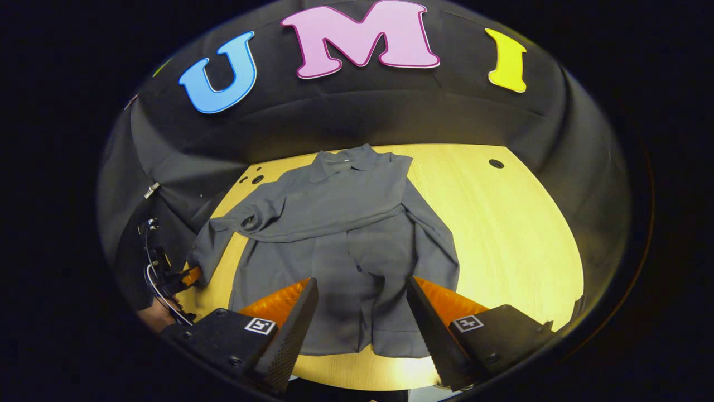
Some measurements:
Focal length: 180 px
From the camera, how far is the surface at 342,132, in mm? 541
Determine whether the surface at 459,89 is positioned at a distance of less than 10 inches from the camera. nope
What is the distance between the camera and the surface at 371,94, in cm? 39.7
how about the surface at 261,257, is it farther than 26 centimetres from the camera yep
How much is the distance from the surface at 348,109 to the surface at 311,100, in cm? 11.2
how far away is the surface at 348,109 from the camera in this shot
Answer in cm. 45.1
